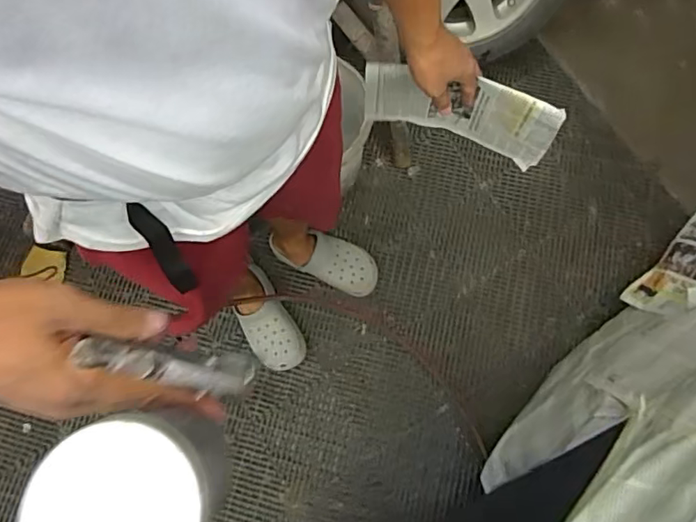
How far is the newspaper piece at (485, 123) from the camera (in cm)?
79.0
